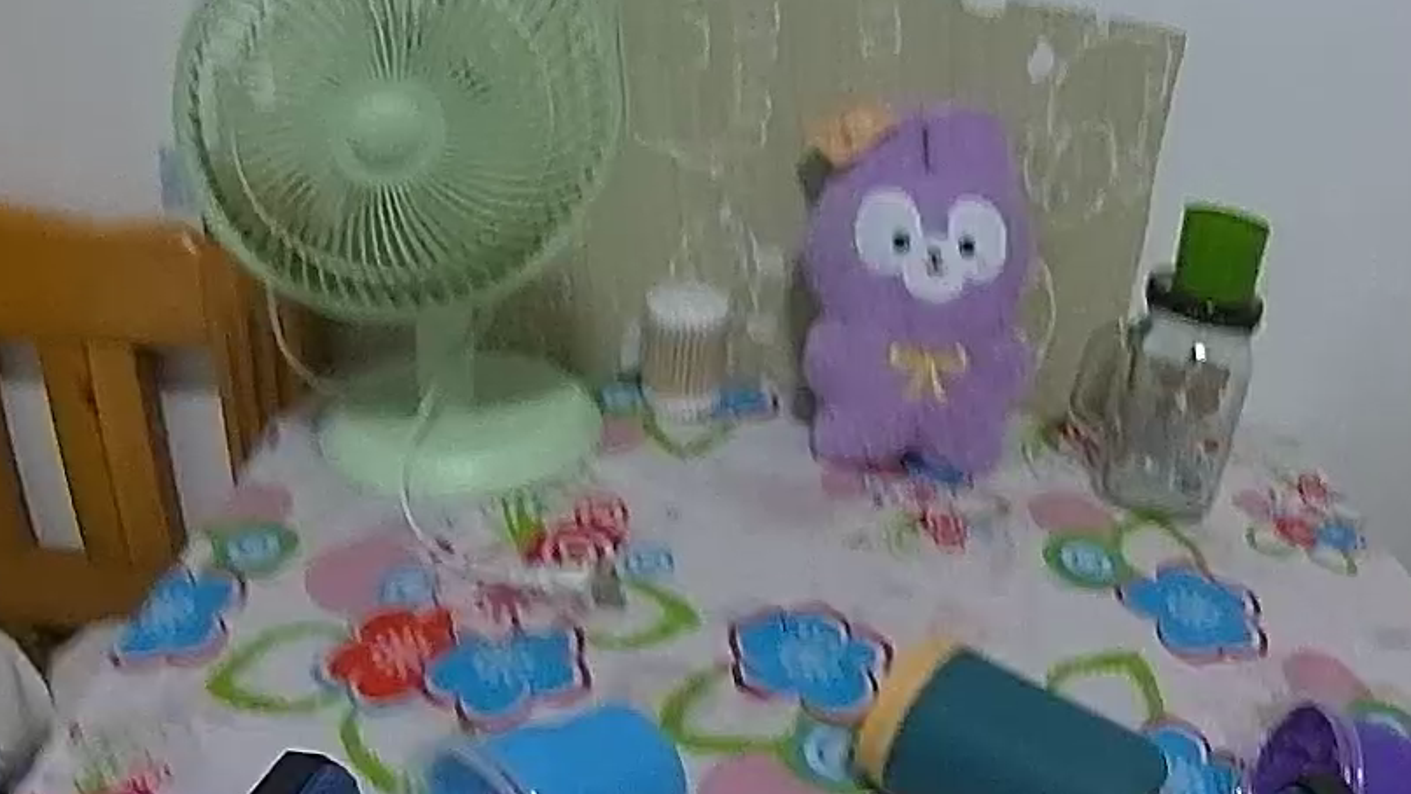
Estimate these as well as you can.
Query: Which direction, right or left, would a robot push the purple plush toy to get it to the green desk fan?
[A] right
[B] left
Result: [B] left
Query: Considering only the image's vertical axis, to reach the green desk fan, which way does the purple plush toy need to move?
[A] down
[B] up
Result: [B] up
Query: Is the width of the purple plush toy too great for fingers that open to 70 millimeters?
[A] No
[B] Yes
Result: [B] Yes
